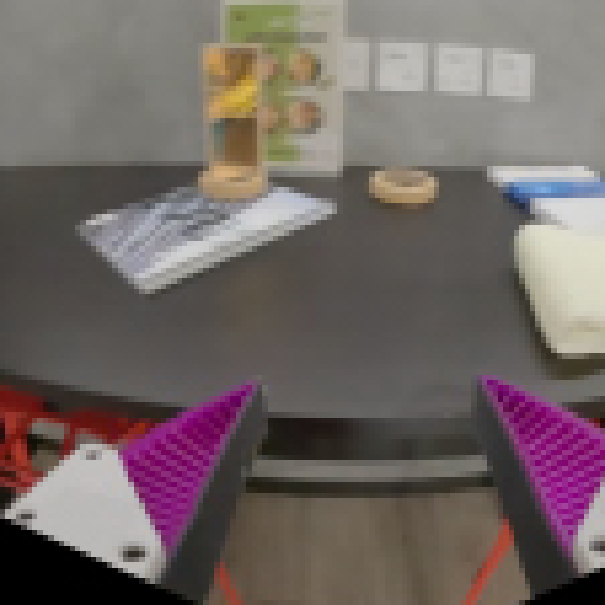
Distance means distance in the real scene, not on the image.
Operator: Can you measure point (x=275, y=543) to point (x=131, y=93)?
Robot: 47.6in
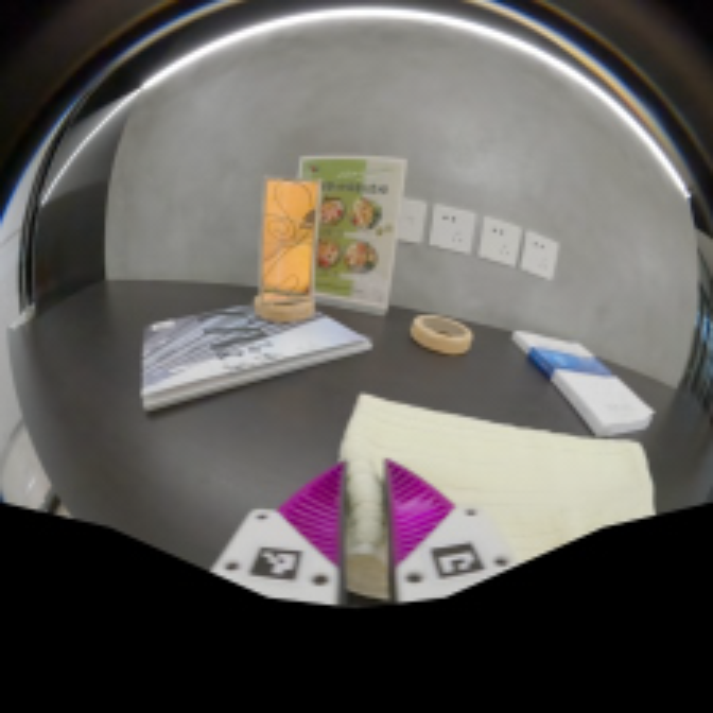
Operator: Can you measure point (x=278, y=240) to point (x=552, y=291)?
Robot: 22.2in
